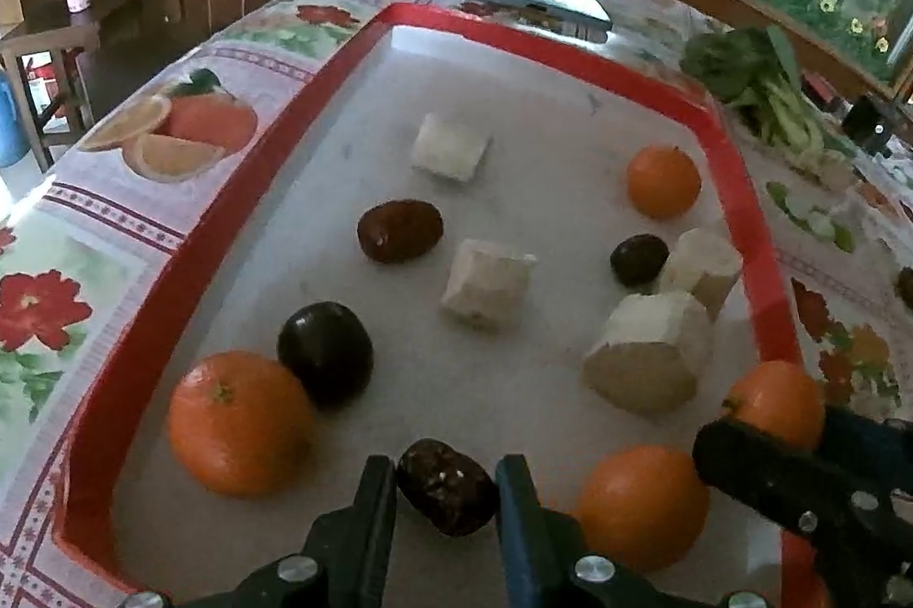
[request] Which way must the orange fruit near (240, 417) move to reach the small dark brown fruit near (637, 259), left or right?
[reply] right
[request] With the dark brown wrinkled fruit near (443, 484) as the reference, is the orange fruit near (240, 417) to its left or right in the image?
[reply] left
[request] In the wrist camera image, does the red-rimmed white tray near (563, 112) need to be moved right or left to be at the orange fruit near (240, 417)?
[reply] left
